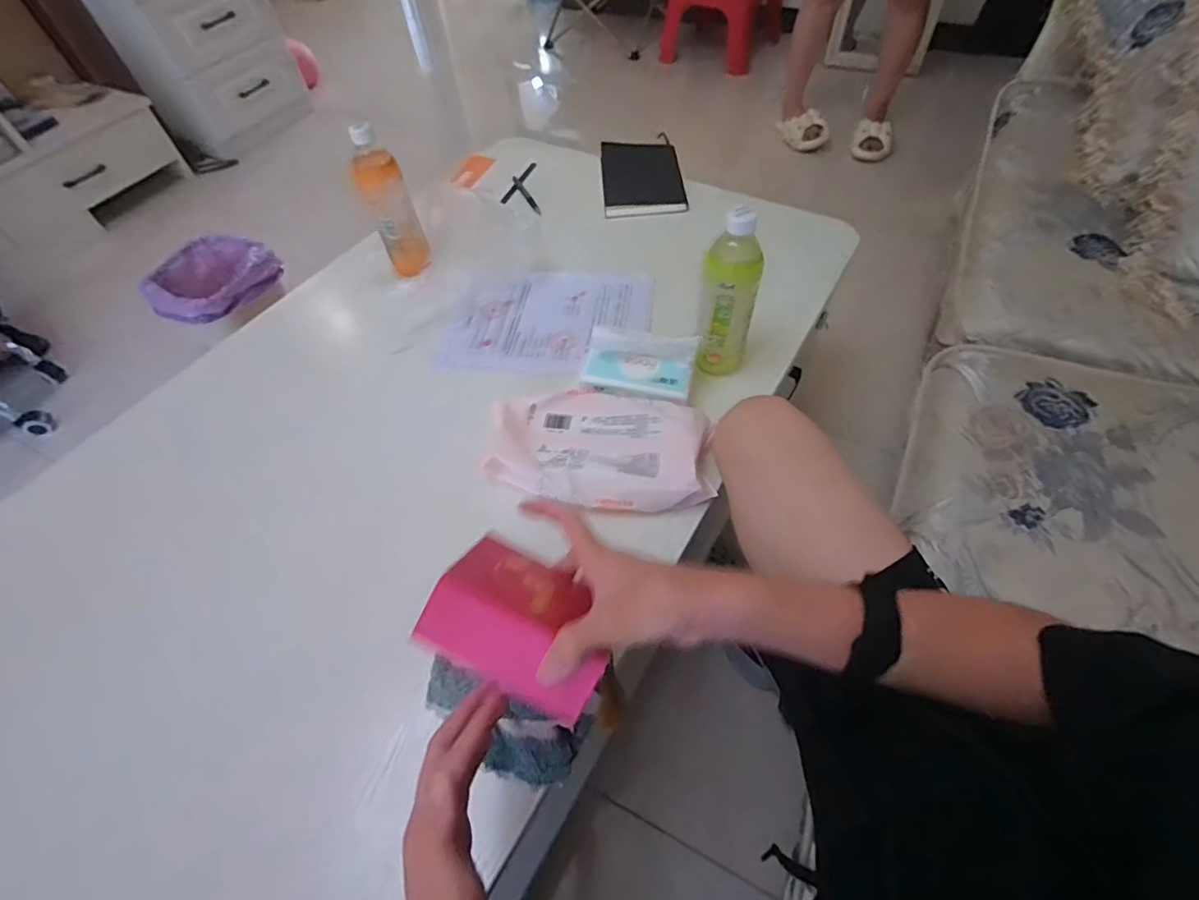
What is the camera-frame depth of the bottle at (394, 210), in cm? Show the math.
Edges: (355, 124), (416, 276)
Physical size parallel to the image plane ≈ 23.4 cm
Size in pixels = √((416 − 355)² + (276 − 124)²) = 164 px
Focal length ≈ 530 px
Distance = focal length × physical size / size in pixels = 530 × 23.4 / 164 = 75.6 cm
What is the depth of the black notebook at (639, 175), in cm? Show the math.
Edges: (601, 178), (682, 178)
Physical size parallel to the image plane ≈ 15.0 cm
Size in pixels = 682 − 601 = 81 px
Distance = focal length × physical size / size in pixels = 530 × 15.0 / 81 = 98.1 cm
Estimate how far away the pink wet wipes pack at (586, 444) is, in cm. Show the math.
Edges: (487, 458), (715, 494)
Physical size parallel to the image plane ≈ 26.4 cm
Size in pixels = √((715 − 487)² + (494 − 458)²) = 231 px
Distance = focal length × physical size / size in pixels = 530 × 26.4 / 231 = 60.6 cm
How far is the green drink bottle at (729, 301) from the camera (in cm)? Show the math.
Edges: (746, 207), (707, 374)
Physical size parallel to the image plane ≈ 20.0 cm
Size in pixels = √((746 − 707)² + (374 − 207)²) = 171 px
Distance = focal length × physical size / size in pixels = 530 × 20.0 / 171 = 62.0 cm
